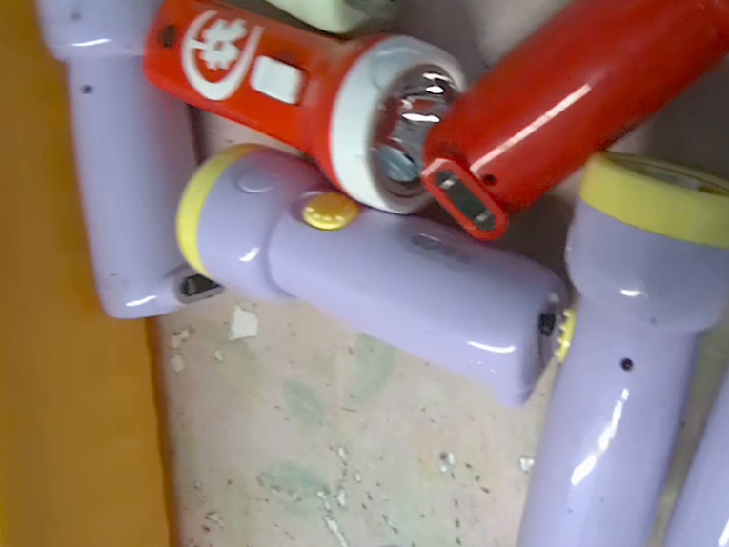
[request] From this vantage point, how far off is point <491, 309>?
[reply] 176 mm
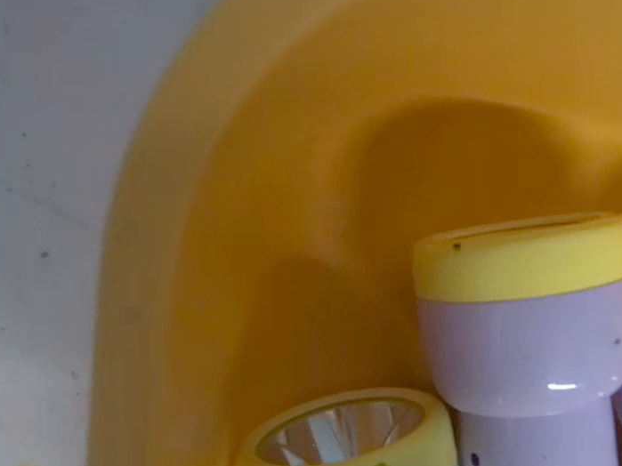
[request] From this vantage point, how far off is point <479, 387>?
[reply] 105 mm
